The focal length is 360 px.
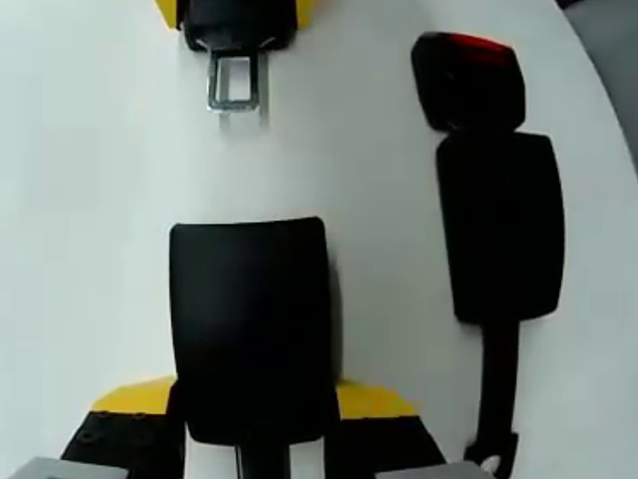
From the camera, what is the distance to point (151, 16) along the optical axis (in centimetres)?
15.5

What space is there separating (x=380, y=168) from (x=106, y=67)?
0.14 metres

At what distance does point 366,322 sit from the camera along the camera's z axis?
0.14m

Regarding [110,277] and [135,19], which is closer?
[110,277]

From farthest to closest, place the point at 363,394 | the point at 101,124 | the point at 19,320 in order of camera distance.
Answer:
the point at 101,124
the point at 19,320
the point at 363,394

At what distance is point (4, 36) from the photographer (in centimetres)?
14.3

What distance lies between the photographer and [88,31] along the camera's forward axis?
0.15 metres

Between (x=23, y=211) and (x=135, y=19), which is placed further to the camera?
(x=135, y=19)

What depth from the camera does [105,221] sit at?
132 mm

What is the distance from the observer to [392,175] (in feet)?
0.49

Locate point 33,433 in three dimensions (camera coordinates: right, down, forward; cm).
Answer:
(-12.2, 9.3, 10.9)

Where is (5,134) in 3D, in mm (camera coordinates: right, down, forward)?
(-163, -54, 132)

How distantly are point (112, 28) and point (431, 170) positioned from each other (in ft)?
0.60

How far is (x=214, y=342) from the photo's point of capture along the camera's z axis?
0.10 meters

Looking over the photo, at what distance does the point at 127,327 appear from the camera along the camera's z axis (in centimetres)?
12.6

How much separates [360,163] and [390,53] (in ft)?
0.22

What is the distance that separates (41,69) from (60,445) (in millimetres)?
198

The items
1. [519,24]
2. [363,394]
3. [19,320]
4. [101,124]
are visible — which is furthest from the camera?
[519,24]

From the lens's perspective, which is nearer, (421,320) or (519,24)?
(421,320)

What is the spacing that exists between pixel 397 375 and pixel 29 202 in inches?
7.04

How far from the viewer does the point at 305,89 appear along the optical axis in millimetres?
155

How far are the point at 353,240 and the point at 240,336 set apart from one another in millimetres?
61

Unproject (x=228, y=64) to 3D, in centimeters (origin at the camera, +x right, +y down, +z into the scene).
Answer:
(-4.0, -8.2, 15.2)
